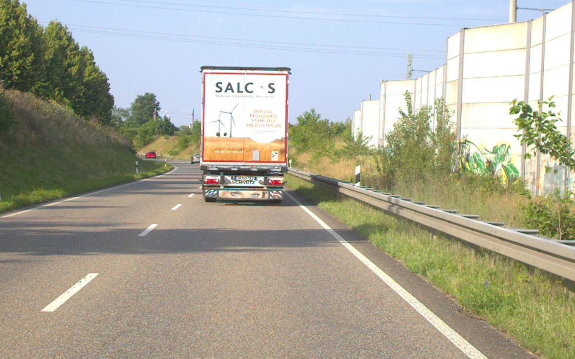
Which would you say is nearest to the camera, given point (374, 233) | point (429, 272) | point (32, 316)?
point (32, 316)

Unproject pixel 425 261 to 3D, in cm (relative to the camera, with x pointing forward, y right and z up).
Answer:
(1824, 180, -107)

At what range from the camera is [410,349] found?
1092cm

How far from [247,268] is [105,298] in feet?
14.3

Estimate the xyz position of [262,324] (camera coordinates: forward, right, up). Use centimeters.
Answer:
(1230, -22, -128)

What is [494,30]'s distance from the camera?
55453 millimetres

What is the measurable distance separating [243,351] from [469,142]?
37514 mm

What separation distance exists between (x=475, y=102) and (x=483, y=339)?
4605cm

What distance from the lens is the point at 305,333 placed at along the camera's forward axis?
38.5 feet

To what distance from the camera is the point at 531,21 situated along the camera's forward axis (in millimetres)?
53180

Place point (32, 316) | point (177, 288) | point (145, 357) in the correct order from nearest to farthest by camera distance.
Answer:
point (145, 357) → point (32, 316) → point (177, 288)

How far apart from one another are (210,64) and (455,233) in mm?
18817

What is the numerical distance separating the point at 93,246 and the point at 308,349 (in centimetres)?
1181

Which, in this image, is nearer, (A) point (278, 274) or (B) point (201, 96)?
(A) point (278, 274)

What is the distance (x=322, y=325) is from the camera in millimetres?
12382

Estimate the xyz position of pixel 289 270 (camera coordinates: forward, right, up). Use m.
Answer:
(18.14, 0.02, -1.18)

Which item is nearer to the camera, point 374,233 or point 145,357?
point 145,357

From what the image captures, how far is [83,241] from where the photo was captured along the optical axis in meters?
23.2

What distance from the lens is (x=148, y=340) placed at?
37.0ft

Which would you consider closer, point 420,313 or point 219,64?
point 420,313

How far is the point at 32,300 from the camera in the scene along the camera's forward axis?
555 inches

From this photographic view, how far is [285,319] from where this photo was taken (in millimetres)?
12720

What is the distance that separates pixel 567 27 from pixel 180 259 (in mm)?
30327
